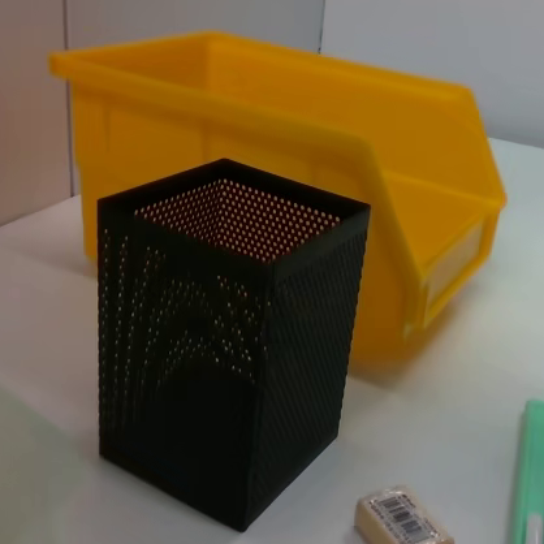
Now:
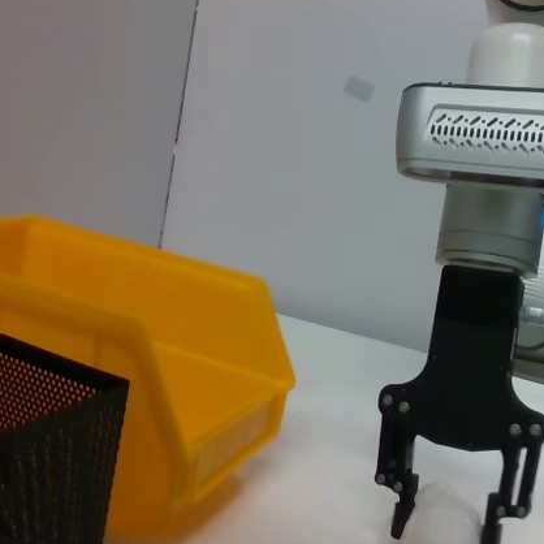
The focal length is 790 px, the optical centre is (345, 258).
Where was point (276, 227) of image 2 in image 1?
[444, 32]
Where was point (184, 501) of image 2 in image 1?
[414, 328]
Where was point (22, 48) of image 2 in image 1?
out of view
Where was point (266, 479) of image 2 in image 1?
[478, 302]
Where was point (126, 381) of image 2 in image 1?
[368, 207]
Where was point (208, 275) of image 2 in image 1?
[408, 86]
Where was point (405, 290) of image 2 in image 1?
out of view
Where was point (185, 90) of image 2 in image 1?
out of view
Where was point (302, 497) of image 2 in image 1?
[520, 321]
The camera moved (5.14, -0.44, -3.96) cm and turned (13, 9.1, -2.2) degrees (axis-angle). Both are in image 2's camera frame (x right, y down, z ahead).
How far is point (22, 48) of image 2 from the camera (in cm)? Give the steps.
In image 1: out of view, so can't triangulate
Depth ≈ 62.6 cm
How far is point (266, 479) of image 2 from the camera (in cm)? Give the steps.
In image 1: (478, 302)
Lens distortion: small
Corrected for the turn = (478, 302) rotated by (-13, -9.1, 2.2) degrees = (348, 489)
Parallax in x = 348 - 266 = 82 px
Pixels from centre = 348 - 345 = 3 px
Depth = (focal length * move right - pixels from centre * move ahead) / parallax = (790 * 5.14 - 3 * (-3.96)) / 82 = (4060.6 - (-11.88)) / 82 = 4072.48 / 82 = 49.7 cm
